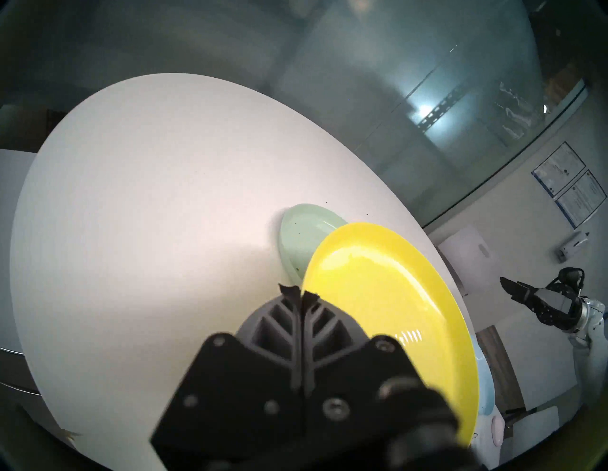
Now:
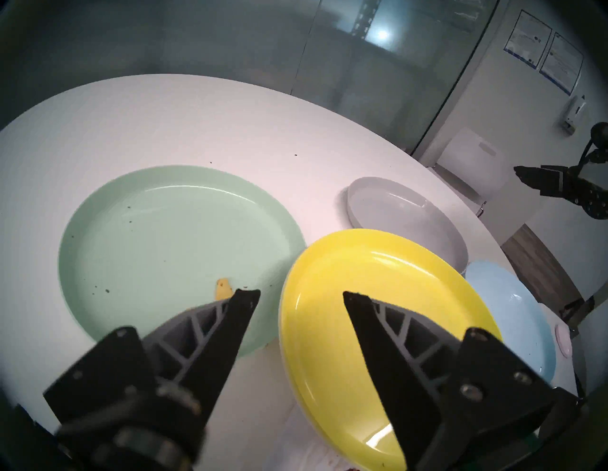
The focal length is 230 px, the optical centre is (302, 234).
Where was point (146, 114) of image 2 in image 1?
[282, 143]
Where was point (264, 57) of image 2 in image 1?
[348, 119]
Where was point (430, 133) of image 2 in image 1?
[440, 220]
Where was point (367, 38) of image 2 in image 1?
[426, 132]
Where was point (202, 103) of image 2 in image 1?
[312, 149]
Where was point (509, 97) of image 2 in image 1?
[519, 214]
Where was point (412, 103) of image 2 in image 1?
[436, 192]
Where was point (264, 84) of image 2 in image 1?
[338, 138]
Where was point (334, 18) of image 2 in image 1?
[411, 110]
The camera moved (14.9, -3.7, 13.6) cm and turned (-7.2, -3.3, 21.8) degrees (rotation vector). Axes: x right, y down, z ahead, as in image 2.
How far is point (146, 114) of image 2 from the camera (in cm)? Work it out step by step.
Match in image 1: (282, 143)
Lens distortion: too large to triangulate
Depth by eye: about 31.8 cm
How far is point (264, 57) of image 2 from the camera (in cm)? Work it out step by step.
Match in image 1: (348, 119)
Lens distortion: too large to triangulate
Depth by eye: about 66.2 cm
